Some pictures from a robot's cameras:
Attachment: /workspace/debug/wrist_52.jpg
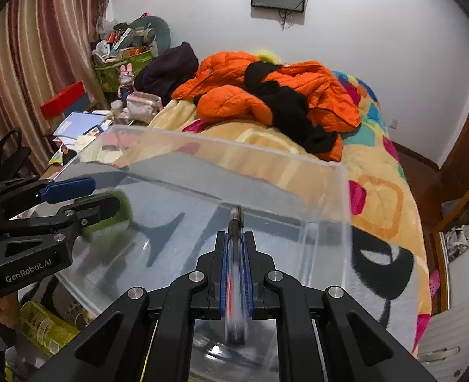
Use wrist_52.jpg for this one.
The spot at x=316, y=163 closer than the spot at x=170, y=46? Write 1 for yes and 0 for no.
1
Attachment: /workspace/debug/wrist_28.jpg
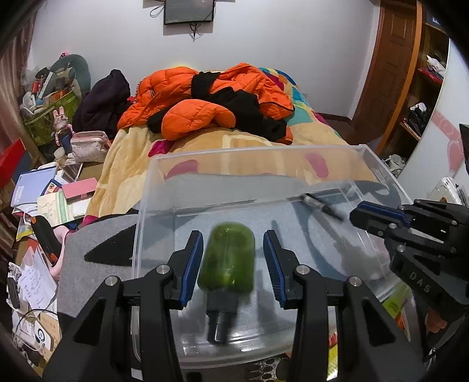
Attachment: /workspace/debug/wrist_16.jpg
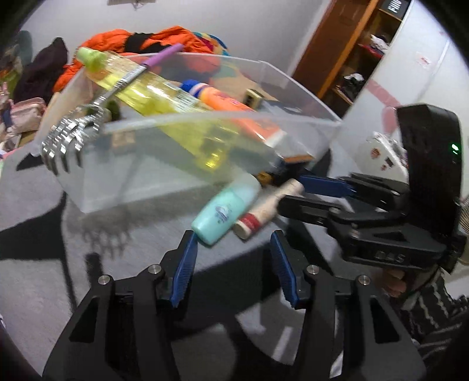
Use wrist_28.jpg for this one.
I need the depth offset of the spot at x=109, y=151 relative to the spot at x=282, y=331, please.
Roughly 41.5 cm.
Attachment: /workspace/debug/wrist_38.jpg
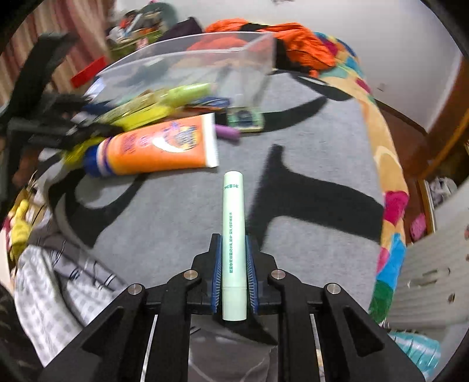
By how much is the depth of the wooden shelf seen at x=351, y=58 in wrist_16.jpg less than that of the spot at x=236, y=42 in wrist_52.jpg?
37.3 cm.
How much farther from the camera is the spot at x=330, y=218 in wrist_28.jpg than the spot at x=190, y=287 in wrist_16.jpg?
9.4 cm.
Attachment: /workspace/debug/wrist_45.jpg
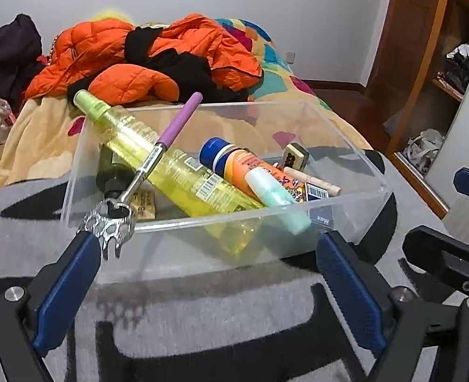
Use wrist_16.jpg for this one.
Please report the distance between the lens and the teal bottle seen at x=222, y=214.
Roughly 12.6 cm.
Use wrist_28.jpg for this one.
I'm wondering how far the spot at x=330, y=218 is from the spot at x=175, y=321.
Roughly 20.1 cm.
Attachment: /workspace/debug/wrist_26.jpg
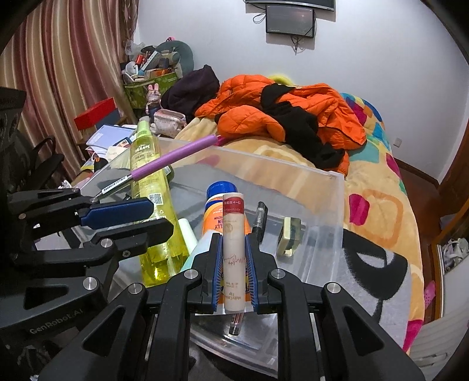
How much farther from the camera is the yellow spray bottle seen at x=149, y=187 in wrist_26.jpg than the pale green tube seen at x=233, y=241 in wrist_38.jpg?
5.4 cm.
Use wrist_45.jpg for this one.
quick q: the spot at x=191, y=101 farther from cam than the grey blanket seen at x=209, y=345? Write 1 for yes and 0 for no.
1
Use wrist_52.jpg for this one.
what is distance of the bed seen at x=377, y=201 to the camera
Roughly 39.4 cm.
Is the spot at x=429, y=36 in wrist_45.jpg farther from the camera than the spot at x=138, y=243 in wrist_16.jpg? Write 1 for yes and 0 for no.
1
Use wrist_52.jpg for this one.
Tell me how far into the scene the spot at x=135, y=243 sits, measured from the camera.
Roughly 17.2 cm.
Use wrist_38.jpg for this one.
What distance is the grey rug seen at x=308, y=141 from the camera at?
Roughly 16.6 cm.
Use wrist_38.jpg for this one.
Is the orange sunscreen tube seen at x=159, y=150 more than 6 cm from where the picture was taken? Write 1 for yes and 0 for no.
1
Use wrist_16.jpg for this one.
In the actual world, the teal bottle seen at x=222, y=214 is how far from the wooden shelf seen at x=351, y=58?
Roughly 160.9 cm.
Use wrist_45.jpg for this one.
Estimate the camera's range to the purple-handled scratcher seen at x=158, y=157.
Roughly 20.8 cm.
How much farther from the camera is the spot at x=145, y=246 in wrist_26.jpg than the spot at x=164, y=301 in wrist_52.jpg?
3.1 cm.
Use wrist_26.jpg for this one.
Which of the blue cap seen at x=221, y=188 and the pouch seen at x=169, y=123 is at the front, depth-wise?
The blue cap.
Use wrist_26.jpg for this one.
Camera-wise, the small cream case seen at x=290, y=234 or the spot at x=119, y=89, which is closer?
The small cream case seen at x=290, y=234.
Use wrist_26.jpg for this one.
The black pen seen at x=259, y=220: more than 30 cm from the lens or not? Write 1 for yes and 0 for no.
0
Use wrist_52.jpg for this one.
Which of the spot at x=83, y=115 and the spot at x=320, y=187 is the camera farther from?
The spot at x=83, y=115.
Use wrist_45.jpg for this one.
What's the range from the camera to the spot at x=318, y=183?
Roughly 28.5 cm.
